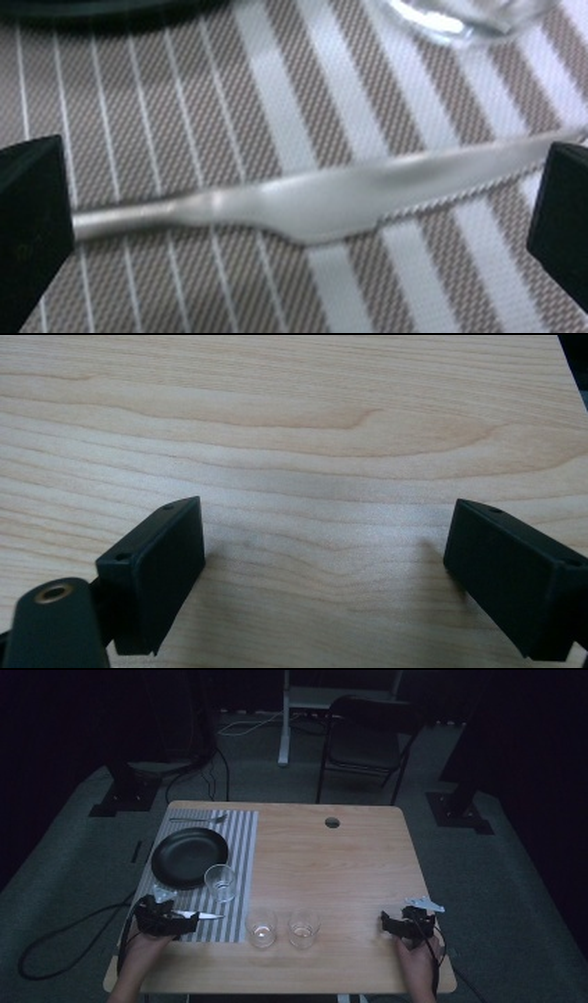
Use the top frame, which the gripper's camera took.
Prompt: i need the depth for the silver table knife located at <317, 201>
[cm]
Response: 14 cm

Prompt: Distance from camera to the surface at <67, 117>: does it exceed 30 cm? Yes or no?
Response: no

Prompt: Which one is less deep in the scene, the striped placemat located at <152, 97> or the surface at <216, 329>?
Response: the surface at <216, 329>

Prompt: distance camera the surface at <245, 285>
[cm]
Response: 14 cm

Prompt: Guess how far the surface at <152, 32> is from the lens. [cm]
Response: 16 cm

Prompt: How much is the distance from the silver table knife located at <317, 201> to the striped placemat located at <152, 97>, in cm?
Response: 6 cm

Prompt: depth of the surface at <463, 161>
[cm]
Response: 15 cm

